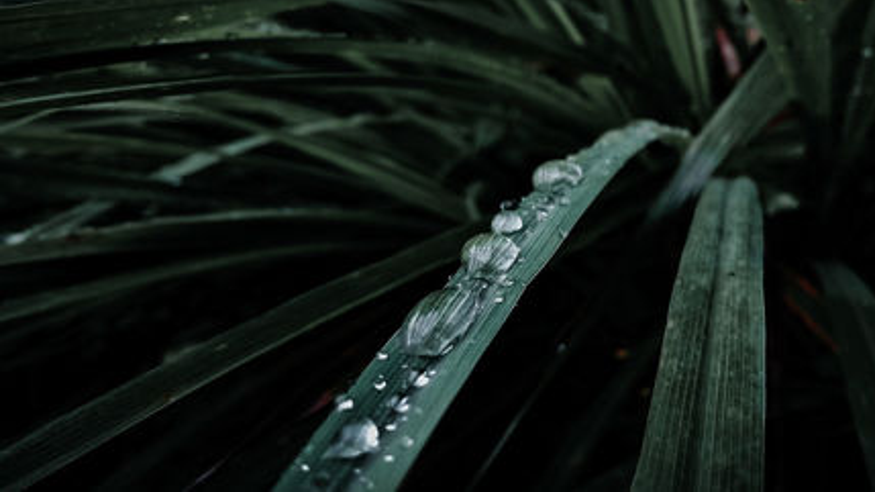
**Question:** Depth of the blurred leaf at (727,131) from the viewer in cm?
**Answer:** About 10.7 cm

